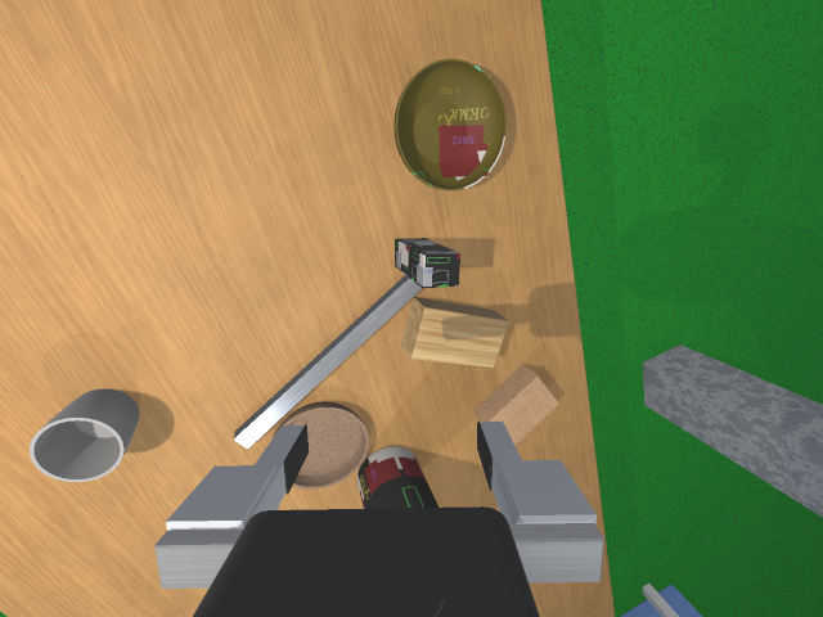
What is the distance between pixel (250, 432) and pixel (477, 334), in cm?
22
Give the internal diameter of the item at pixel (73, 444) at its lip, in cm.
5
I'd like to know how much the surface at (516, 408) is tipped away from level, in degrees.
1
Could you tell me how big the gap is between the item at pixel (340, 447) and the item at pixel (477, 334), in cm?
8
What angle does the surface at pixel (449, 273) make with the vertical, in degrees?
90
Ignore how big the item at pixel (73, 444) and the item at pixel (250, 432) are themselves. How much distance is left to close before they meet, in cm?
7
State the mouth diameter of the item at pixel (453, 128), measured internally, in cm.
9
